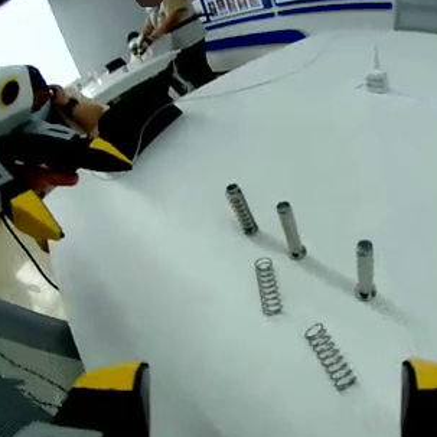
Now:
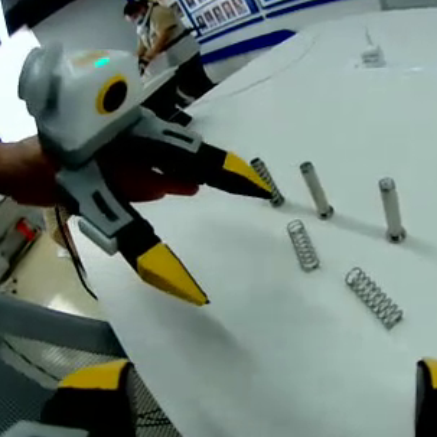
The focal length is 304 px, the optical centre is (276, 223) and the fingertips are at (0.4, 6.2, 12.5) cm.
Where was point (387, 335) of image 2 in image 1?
[338, 396]
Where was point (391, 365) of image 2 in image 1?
[339, 425]
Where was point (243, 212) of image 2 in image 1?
[214, 234]
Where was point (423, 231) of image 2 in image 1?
[393, 291]
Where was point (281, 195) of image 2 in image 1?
[256, 223]
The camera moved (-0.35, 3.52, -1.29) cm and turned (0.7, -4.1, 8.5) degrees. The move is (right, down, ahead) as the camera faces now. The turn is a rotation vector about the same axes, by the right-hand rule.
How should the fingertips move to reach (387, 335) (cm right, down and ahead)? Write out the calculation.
Same point in image 1: (338, 396)
Lens distortion: too large to triangulate
Estimated depth ≈ 18.3 cm
Right of the camera ≈ 7.3 cm
Down from the camera ≈ 7.5 cm
Offset = (right, down, depth) − fingertips = (7.3, 7.5, 18.3) − (0.4, 6.2, 12.5) = (6.9, 1.3, 5.8) cm
Between the fingers? no
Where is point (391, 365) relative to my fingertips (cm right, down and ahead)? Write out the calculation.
Same point in image 1: (339, 425)
Lens distortion: too large to triangulate
Estimated depth ≈ 16.8 cm
Right of the camera ≈ 7.3 cm
Down from the camera ≈ 9.0 cm
Offset = (right, down, depth) − fingertips = (7.3, 9.0, 16.8) − (0.4, 6.2, 12.5) = (6.9, 2.8, 4.3) cm
Between the fingers? no
